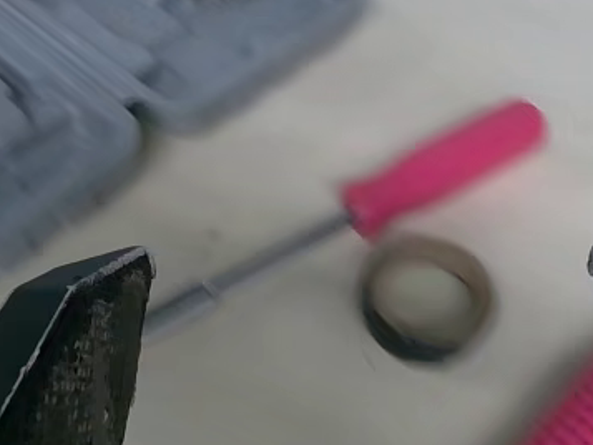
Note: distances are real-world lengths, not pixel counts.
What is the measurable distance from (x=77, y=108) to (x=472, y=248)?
0.482ft

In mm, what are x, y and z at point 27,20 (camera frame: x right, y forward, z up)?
(-106, 259, 79)

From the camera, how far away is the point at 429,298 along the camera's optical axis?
0.208 metres

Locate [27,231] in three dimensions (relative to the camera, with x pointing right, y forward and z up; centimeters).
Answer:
(-8.8, 21.3, -0.3)

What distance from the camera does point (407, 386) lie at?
191mm

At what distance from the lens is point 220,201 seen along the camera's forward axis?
22.7cm

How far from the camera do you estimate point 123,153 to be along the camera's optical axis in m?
0.233

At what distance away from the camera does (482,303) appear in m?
0.206

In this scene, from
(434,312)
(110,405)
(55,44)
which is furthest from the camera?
(55,44)

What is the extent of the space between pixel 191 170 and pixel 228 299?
5.5 cm

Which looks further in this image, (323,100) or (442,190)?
(323,100)

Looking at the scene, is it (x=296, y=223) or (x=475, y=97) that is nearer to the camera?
(x=296, y=223)

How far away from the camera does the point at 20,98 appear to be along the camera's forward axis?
0.243 metres

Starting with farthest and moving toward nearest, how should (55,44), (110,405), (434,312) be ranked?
(55,44) > (434,312) > (110,405)

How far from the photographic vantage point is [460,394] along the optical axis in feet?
0.622

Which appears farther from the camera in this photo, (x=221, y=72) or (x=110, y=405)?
(x=221, y=72)

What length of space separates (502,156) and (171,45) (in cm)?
14.0

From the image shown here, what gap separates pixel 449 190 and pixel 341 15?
104 millimetres

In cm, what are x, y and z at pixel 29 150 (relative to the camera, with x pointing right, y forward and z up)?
(-9.0, 22.0, 2.4)

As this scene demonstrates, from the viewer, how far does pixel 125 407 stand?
0.292ft

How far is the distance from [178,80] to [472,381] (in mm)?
157

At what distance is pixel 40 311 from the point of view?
6.9cm
